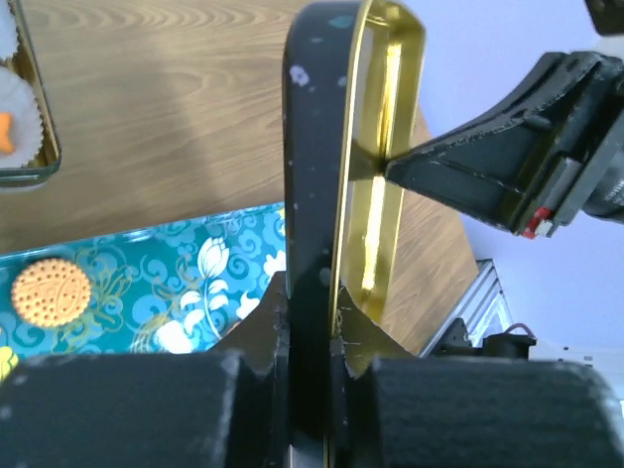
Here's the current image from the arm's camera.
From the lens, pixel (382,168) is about 0.238 m away.
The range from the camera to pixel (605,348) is 0.765 m.
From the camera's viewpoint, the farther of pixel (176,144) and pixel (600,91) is pixel (176,144).
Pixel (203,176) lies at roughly 0.398 m from the camera.
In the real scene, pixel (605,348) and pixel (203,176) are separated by 0.846 m, point to point.
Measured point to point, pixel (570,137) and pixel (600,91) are 0.024 m apart.
